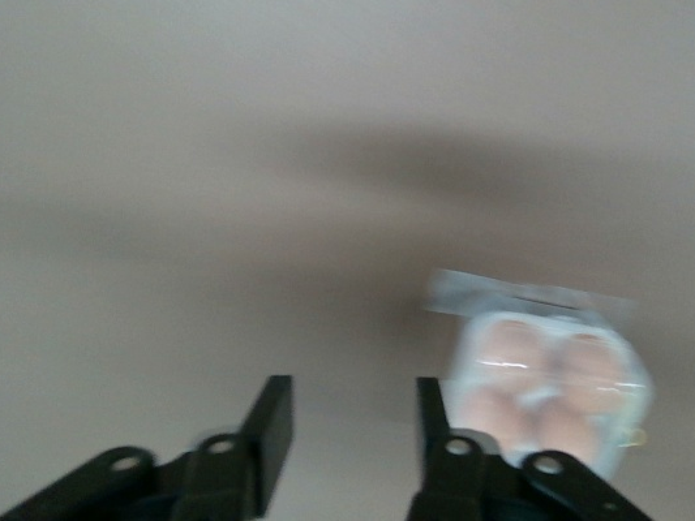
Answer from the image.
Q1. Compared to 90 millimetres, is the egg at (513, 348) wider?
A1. No

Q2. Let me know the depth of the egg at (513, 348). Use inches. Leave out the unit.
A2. 11.7

